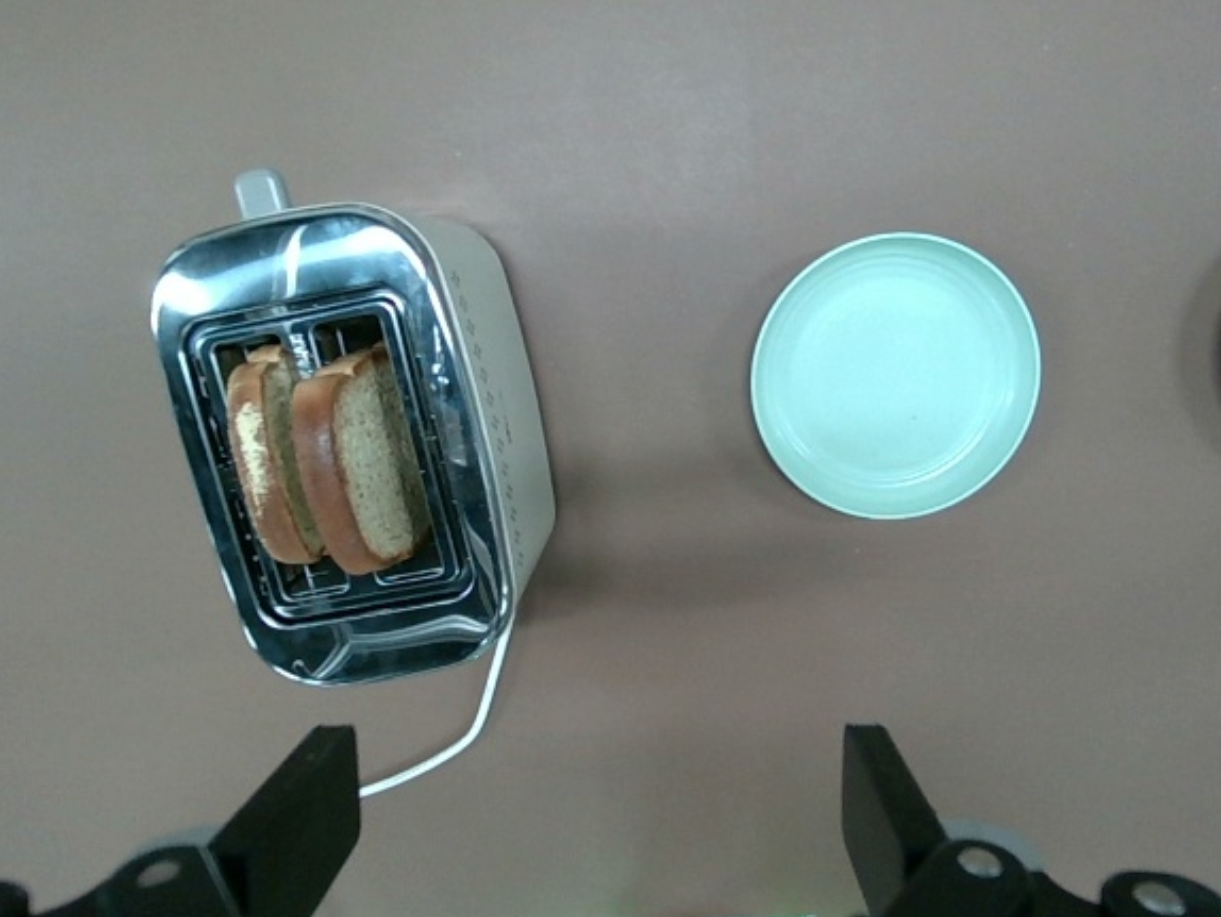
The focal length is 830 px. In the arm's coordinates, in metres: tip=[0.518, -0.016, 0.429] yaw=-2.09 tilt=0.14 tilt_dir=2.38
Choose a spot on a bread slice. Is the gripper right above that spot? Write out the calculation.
Bread slice: at (262, 379)
Going straight down, the gripper lands at: (661, 381)
Error right in the image ≈ -0.179 m
Error up in the image ≈ 0.038 m
Image right, in the arm's axes = (cos(yaw), sin(yaw)) = (cos(-2.09), sin(-2.09)) = (-0.496, -0.868)
Image up, in the arm's axes = (-sin(yaw), cos(yaw)) = (0.868, -0.496)
Move = error right · image right + error up · image up = -0.179 · (-0.496, -0.868) + 0.038 · (0.868, -0.496) = (0.122, 0.137) m
Target = tip + move = (0.518, -0.016) + (0.122, 0.137) = (0.640, 0.121) m
Distance to move = √(0.122² + 0.137²) = 0.183 m
Lined up (within 0.02 m)? 0.183 ≥ 0.02, so no
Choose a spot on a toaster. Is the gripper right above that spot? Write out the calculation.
Toaster: at (324, 281)
Going straight down, the gripper lands at: (661, 381)
Error right in the image ≈ -0.157 m
Error up in the image ≈ 0.082 m
Image right, in the arm's axes = (cos(yaw), sin(yaw)) = (cos(-2.09), sin(-2.09)) = (-0.496, -0.868)
Image up, in the arm's axes = (-sin(yaw), cos(yaw)) = (0.868, -0.496)
Move = error right · image right + error up · image up = -0.157 · (-0.496, -0.868) + 0.082 · (0.868, -0.496) = (0.149, 0.096) m
Target = tip + move = (0.518, -0.016) + (0.149, 0.096) = (0.667, 0.080) m
Distance to move = √(0.149² + 0.096²) = 0.177 m
Lined up (within 0.02 m)? 0.177 ≥ 0.02, so no
